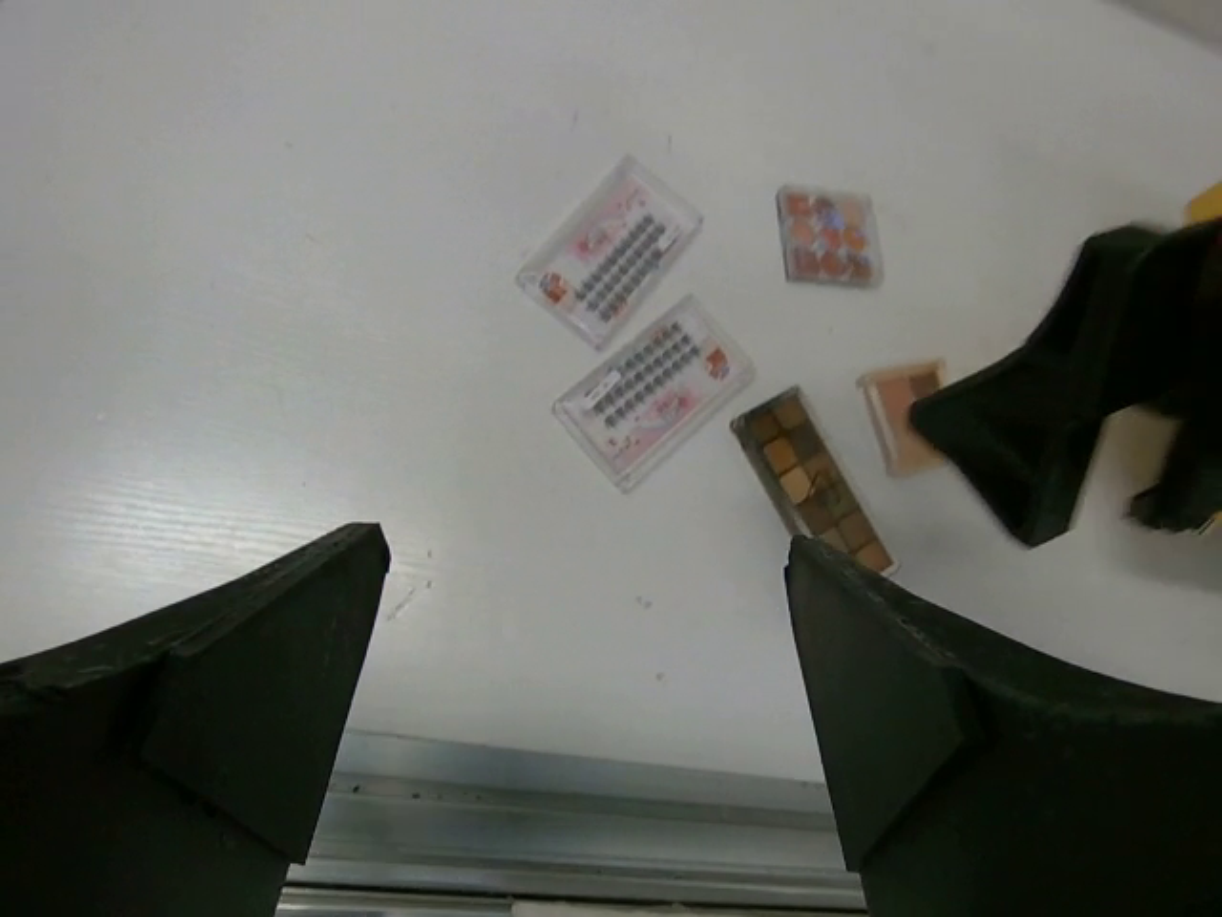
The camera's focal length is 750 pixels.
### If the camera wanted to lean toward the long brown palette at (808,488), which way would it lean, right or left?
right

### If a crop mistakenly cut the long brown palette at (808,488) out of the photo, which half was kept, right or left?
left

